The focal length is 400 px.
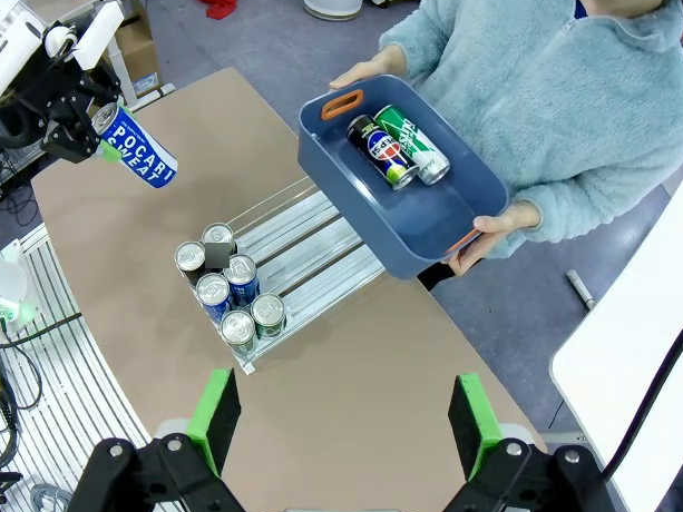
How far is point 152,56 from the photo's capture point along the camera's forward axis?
1.695 meters

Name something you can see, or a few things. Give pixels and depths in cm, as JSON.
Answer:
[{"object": "green can", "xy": [417, 143], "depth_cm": 57.9}, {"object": "black Pepsi can", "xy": [378, 148], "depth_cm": 57.8}]

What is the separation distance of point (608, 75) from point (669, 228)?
973mm

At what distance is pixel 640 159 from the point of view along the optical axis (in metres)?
0.454

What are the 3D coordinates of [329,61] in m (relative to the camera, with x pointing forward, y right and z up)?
(2.189, -0.070, 1.153)

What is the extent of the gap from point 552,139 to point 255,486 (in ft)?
2.441

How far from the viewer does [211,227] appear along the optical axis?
64.6cm

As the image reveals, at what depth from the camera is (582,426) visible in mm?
753

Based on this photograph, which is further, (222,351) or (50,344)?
(50,344)

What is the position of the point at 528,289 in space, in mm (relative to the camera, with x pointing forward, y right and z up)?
(1895, 957, -168)

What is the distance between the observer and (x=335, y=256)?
0.787 metres

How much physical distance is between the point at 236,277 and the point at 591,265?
215.6cm

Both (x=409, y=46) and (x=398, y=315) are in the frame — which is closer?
(x=409, y=46)

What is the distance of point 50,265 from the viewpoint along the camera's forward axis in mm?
810

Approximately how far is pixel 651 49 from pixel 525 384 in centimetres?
169.6

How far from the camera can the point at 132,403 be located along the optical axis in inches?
24.64

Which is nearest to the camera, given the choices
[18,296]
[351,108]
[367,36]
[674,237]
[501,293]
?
[351,108]

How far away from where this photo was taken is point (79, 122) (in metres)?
0.350
